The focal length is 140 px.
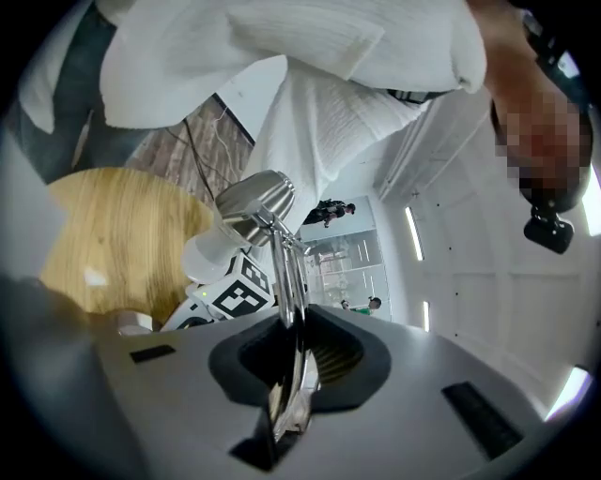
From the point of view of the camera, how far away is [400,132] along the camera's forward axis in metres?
2.163

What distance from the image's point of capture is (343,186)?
13.199 feet

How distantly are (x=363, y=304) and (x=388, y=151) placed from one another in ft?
13.659

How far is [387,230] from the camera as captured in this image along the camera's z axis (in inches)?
159.09

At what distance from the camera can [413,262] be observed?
362.2cm

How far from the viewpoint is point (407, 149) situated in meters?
2.041

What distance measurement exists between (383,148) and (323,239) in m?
3.026

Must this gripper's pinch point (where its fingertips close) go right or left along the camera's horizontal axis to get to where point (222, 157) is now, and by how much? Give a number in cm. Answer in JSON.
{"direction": "left", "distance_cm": 94.1}

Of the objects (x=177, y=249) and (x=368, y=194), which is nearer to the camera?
(x=177, y=249)

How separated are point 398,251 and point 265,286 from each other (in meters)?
4.756

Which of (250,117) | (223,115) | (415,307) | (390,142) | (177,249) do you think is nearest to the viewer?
(177,249)

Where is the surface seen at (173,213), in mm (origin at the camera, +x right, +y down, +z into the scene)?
(-275, -51, 239)

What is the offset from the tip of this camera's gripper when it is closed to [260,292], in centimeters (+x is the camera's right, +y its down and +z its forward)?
(-4.2, 1.4, 5.2)

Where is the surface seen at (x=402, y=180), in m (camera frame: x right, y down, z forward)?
(2.957, -1.662, 3.487)

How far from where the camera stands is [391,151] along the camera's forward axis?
8.885 ft

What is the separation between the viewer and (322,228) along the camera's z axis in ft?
15.010

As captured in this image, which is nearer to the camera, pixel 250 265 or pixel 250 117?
pixel 250 265

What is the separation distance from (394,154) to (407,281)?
358.2 centimetres

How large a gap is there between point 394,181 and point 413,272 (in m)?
2.742

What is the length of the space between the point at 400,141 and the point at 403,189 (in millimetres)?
1769

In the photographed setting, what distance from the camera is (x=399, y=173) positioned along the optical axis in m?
2.653

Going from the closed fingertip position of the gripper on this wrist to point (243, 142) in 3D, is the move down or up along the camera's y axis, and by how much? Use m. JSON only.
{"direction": "up", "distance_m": 1.603}

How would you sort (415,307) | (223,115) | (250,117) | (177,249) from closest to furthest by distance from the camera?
(177,249)
(223,115)
(250,117)
(415,307)

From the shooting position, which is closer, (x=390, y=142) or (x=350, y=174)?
(x=390, y=142)

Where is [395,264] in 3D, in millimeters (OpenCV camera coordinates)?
(2846, 850, 3785)

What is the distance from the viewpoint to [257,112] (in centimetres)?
171.1

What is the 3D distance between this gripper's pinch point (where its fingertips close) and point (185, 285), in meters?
0.284
